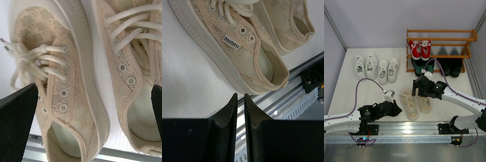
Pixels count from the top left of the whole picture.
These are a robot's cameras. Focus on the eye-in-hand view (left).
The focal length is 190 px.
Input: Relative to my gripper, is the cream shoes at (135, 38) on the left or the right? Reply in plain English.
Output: Measured against the claw, the cream shoes at (135, 38) lies right.
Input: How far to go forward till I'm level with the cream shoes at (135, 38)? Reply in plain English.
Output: Only counting the approach direction, the cream shoes at (135, 38) is forward of the fingertip plane by 0.05 metres.
